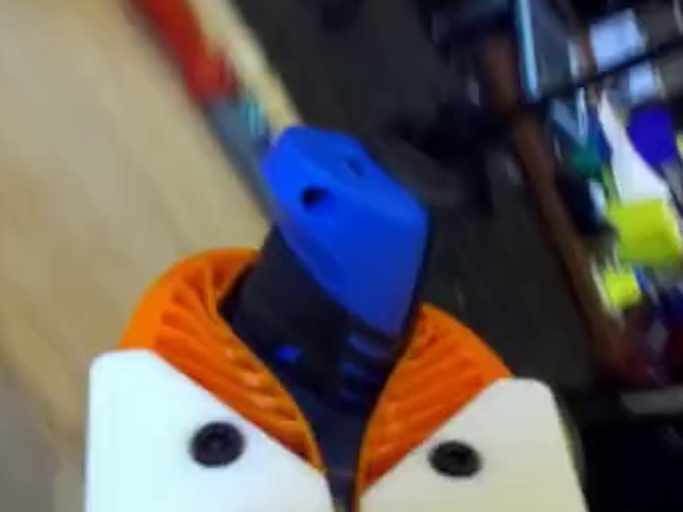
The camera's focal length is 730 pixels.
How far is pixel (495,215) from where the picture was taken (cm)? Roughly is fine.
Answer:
279
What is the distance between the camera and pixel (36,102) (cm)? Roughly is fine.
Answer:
39
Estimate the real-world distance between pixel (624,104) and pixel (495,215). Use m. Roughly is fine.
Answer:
0.99
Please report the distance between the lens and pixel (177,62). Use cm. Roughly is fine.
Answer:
48
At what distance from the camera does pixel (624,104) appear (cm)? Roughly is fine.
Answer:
183
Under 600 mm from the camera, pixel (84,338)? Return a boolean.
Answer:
true
